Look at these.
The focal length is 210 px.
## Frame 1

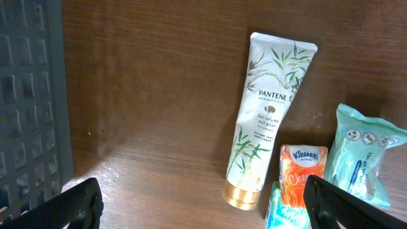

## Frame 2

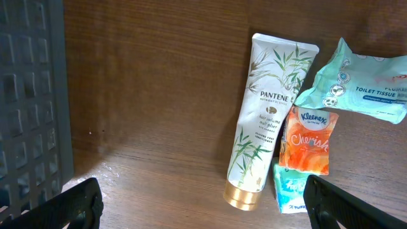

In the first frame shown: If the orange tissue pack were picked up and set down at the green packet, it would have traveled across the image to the right.
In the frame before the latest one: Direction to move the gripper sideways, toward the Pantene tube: right.
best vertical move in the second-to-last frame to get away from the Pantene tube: down
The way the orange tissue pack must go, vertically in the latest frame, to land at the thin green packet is up.
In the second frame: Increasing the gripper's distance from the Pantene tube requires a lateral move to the left.
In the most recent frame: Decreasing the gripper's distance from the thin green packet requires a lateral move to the right.
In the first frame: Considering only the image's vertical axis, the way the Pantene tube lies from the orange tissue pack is up.
